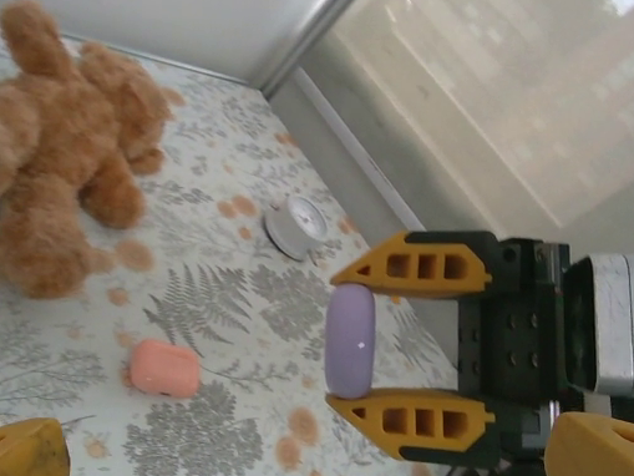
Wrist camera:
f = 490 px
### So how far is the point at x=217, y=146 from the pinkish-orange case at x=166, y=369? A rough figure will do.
About 40 cm, straight-line.

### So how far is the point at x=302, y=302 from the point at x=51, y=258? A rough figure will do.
About 34 cm, straight-line.

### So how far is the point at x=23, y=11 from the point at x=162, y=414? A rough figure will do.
About 33 cm, straight-line.

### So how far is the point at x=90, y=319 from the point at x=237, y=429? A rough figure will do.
About 16 cm, straight-line.

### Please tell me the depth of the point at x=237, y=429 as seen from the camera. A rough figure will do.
43 cm, roughly.

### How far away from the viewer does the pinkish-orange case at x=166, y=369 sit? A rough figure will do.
The pinkish-orange case at x=166, y=369 sits about 39 cm away.

